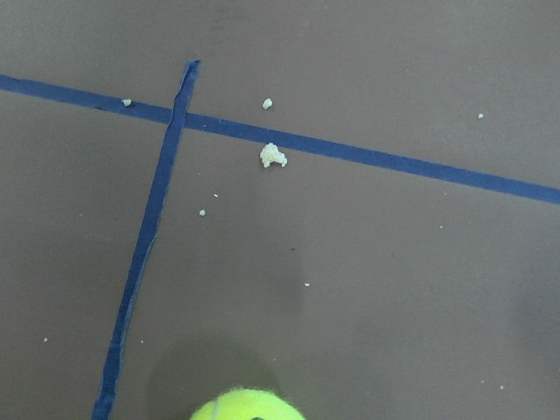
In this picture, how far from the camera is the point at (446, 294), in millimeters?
238 millimeters
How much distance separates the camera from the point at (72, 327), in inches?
8.8 inches
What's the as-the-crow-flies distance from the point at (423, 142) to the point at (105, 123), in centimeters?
19.5 centimeters
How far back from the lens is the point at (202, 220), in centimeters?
23.8 centimeters
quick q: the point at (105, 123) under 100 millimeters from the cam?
No
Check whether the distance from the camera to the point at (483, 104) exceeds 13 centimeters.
Yes
